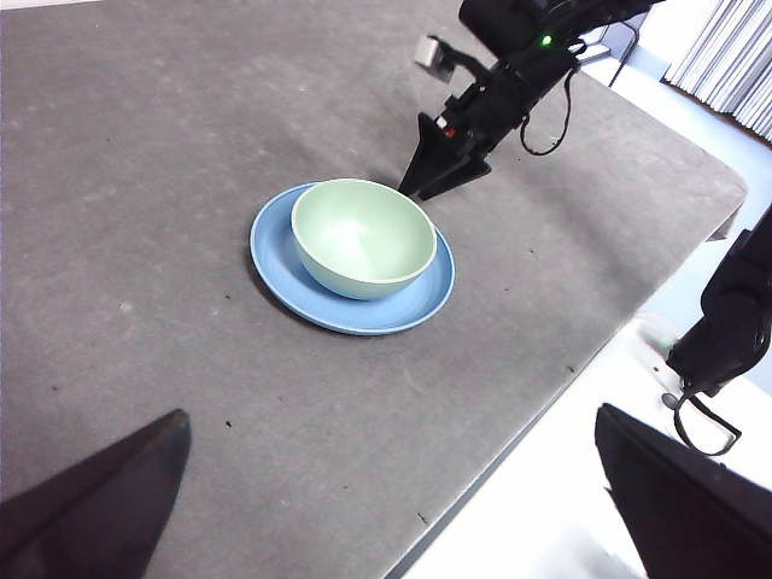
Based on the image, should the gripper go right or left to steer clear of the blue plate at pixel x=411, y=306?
left
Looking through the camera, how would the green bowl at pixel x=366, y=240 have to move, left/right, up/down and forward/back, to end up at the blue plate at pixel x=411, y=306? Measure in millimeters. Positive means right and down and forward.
(46, 67, -38)
